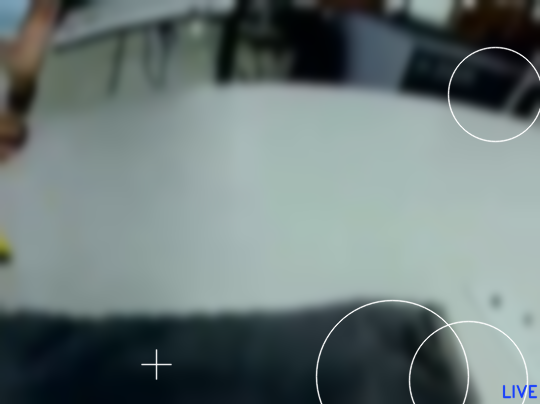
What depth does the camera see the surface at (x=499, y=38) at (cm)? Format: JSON {"result_cm": 205}
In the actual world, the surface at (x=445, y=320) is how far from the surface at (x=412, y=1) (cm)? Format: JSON {"result_cm": 525}
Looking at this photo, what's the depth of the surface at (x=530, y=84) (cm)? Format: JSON {"result_cm": 197}
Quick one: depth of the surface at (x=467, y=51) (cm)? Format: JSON {"result_cm": 187}
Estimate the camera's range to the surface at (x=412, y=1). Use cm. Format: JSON {"result_cm": 425}
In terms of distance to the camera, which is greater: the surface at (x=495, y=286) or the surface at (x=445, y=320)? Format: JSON {"result": "surface at (x=495, y=286)"}
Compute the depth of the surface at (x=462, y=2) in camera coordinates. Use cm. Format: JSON {"result_cm": 343}
